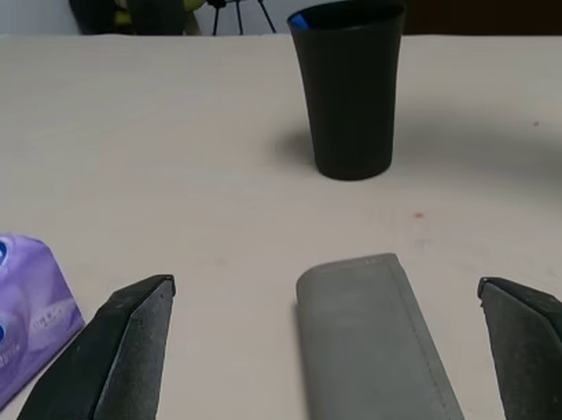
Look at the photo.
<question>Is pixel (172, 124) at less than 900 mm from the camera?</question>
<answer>Yes.</answer>
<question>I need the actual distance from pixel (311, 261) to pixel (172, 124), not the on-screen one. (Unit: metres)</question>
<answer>0.285 m.</answer>
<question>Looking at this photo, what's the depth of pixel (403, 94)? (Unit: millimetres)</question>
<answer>539 mm.</answer>
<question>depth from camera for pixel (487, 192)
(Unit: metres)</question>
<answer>0.368 m.</answer>
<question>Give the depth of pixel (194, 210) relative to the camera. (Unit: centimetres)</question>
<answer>40.0 cm.</answer>
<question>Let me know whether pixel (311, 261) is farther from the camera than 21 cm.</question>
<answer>Yes.</answer>
